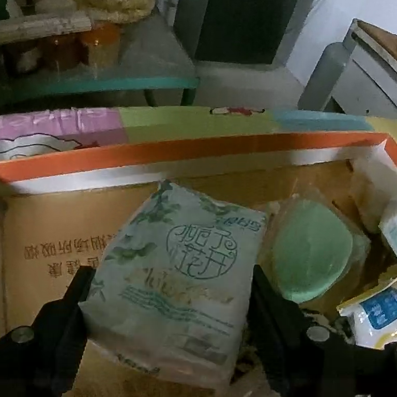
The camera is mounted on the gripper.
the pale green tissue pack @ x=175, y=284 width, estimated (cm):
5.2
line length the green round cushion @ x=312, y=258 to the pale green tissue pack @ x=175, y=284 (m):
0.074
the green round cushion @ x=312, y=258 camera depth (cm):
13.6
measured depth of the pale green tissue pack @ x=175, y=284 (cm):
10.0
